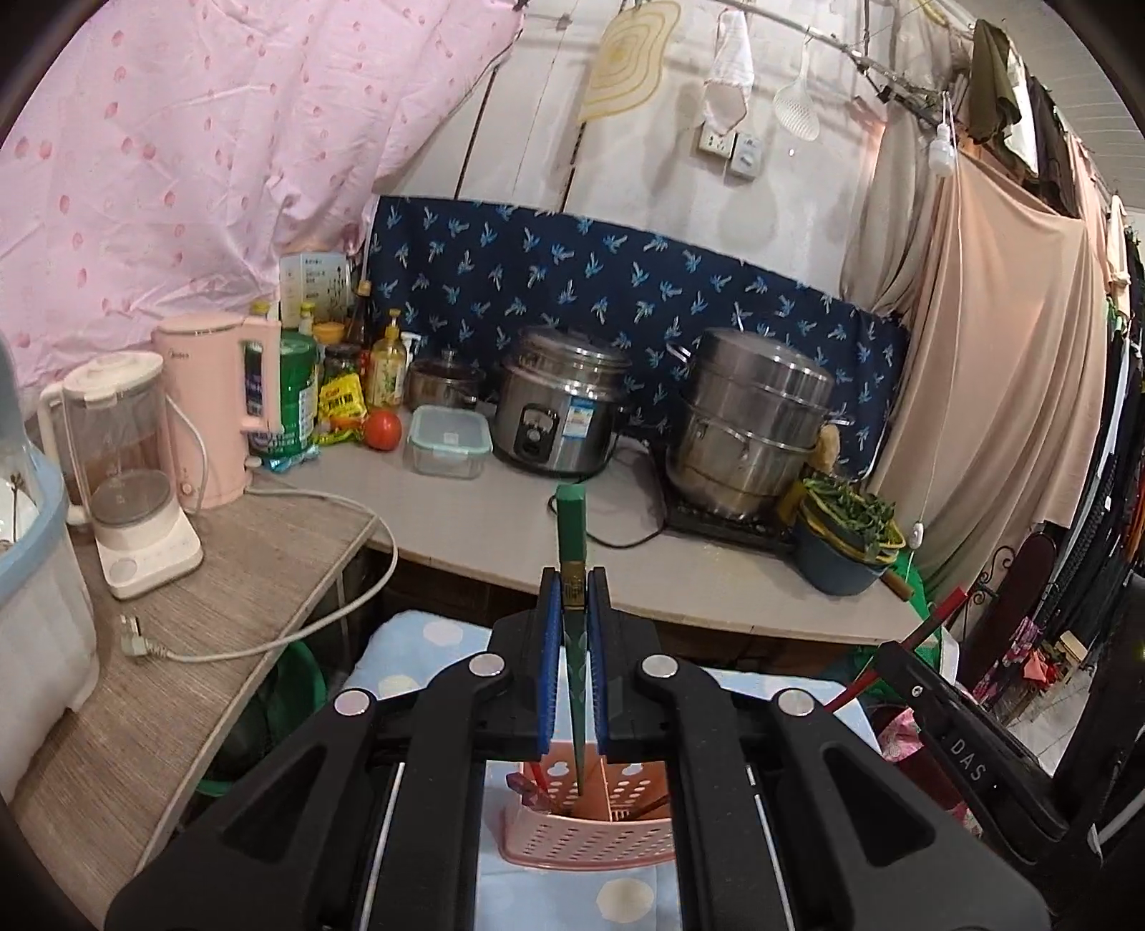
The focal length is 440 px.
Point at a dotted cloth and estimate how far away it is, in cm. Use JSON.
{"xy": [423, 638], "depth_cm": 48.5}
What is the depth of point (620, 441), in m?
1.16
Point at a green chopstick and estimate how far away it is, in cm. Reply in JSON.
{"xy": [571, 534], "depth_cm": 10.4}
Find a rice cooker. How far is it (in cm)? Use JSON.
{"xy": [562, 412], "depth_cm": 79.8}
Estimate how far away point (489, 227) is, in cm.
93.5
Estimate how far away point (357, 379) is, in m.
0.82
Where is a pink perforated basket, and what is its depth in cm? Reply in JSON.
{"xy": [589, 824], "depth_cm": 20.6}
